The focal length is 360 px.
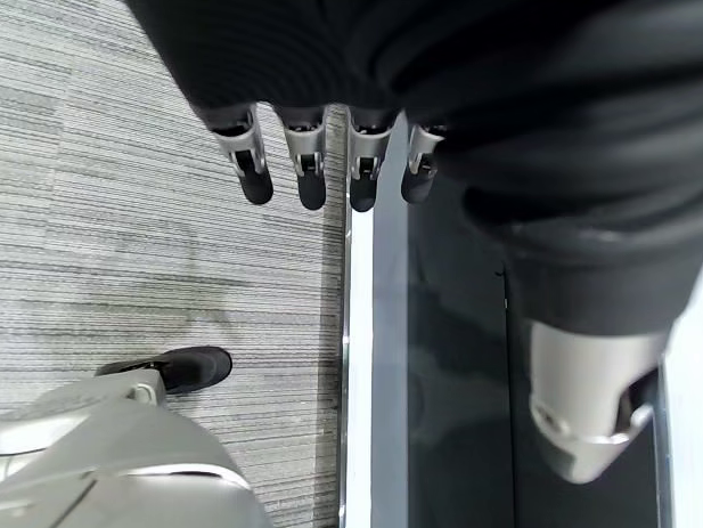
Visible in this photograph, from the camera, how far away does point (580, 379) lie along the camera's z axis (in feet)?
0.226

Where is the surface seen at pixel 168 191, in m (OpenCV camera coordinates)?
(-0.303, -0.120, 0.609)

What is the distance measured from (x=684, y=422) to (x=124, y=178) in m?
0.728

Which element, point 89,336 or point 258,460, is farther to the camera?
point 258,460

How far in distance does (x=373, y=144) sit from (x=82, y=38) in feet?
2.318

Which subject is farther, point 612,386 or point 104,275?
point 104,275

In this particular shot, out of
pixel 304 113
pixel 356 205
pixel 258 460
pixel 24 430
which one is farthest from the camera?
pixel 258 460

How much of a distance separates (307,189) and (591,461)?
154 mm

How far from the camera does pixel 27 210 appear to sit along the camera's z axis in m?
0.535

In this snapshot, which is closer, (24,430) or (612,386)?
(612,386)

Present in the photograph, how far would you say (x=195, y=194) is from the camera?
623mm

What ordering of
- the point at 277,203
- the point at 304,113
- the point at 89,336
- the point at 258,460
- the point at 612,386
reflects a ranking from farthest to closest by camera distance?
1. the point at 277,203
2. the point at 258,460
3. the point at 89,336
4. the point at 304,113
5. the point at 612,386

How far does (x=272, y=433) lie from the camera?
609 millimetres

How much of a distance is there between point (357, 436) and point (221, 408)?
235 millimetres

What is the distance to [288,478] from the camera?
1.998ft

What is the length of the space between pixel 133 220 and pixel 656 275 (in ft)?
2.181

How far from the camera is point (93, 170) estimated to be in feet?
1.886

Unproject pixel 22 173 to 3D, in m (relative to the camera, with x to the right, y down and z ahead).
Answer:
(-0.479, -0.130, 0.539)

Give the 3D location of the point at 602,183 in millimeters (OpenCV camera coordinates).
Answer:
(33, -10, 46)

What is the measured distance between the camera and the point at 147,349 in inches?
22.04

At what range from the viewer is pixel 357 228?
562mm

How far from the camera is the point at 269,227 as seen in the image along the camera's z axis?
0.663 meters
